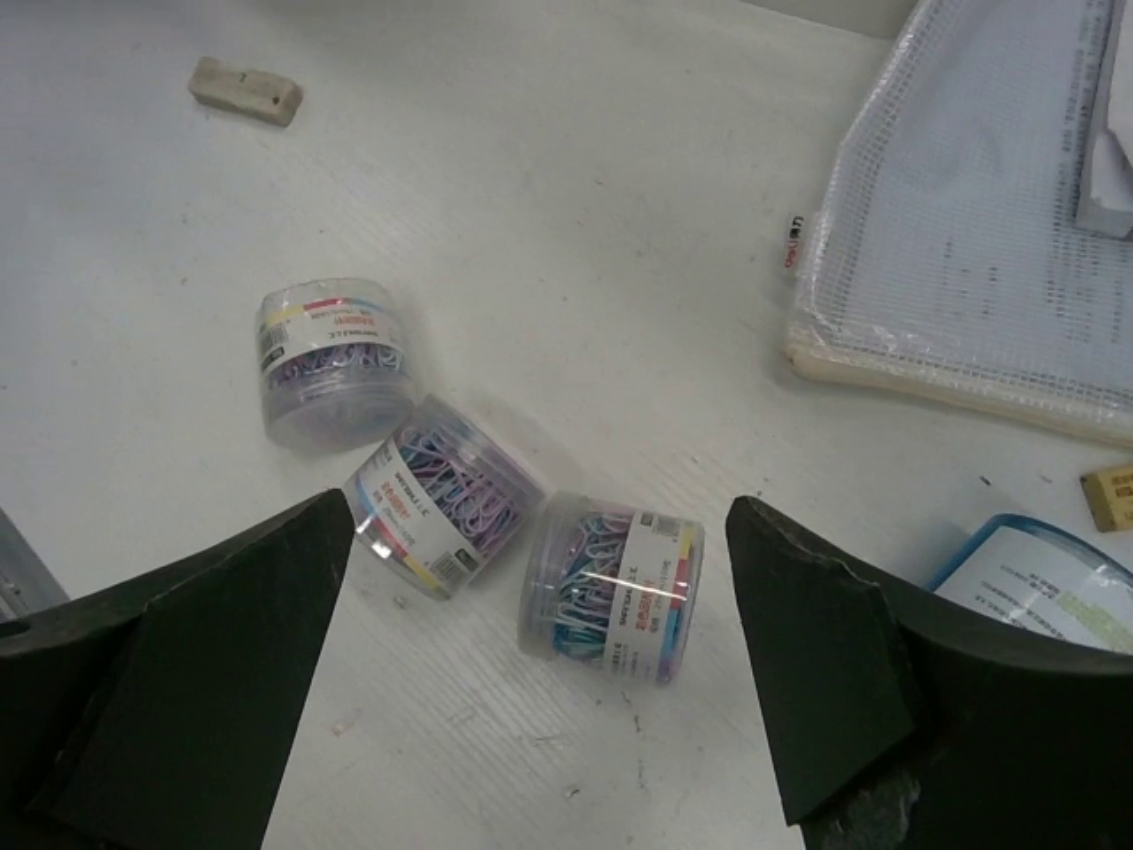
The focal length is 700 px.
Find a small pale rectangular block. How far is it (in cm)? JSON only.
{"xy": [261, 96], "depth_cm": 33.5}
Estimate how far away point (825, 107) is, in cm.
30.4
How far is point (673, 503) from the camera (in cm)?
27.8
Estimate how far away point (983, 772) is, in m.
0.061
